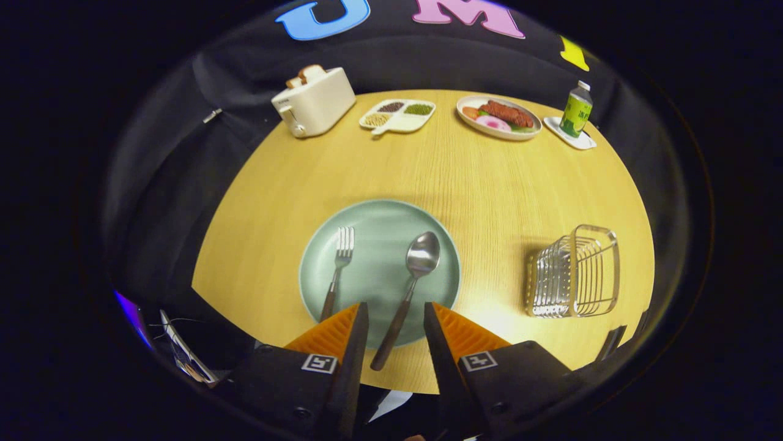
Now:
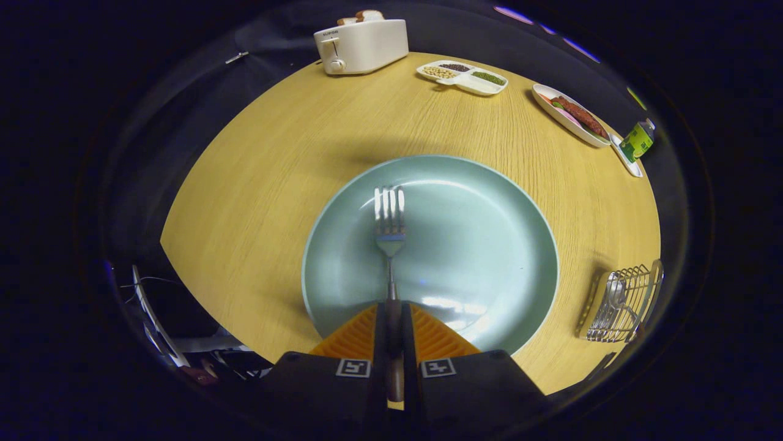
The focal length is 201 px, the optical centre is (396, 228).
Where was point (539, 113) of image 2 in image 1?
[463, 128]
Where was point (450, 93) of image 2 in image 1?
[385, 139]
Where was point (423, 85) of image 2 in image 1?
[365, 136]
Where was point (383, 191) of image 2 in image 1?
[341, 230]
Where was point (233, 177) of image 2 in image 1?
[246, 233]
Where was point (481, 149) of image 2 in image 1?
[405, 184]
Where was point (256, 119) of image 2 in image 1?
[250, 185]
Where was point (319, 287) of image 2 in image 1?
[309, 292]
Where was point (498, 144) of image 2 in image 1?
[419, 175]
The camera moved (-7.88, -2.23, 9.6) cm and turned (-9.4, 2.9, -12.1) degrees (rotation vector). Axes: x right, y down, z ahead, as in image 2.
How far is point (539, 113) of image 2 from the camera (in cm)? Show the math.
Match in image 1: (463, 128)
Lens distortion: too large to triangulate
Depth by eye ≈ 22.7 cm
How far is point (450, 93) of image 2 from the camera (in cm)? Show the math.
Match in image 1: (385, 139)
Lens distortion: too large to triangulate
Depth by eye ≈ 24.7 cm
